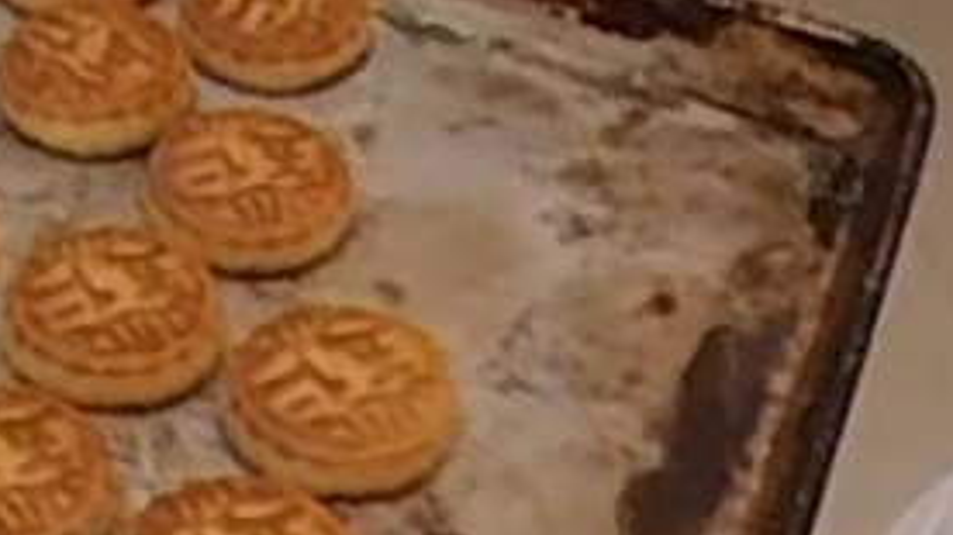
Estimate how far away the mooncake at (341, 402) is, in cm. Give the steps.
Endpoints: (220, 411), (463, 411)
Real span ≈ 8.2 cm
Span in pixels = 463 - 220 = 243 px
Focal length ≈ 2080 px
Distance = focal length × real span / span in pixels = 2080 × 8.2 / 243 = 70.2 cm
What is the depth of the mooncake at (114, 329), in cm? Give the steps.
Endpoints: (3, 319), (224, 319)
Real span ≈ 7.7 cm
Span in pixels = 224 - 3 = 221 px
Distance = focal length × real span / span in pixels = 2080 × 7.7 / 221 = 72.5 cm
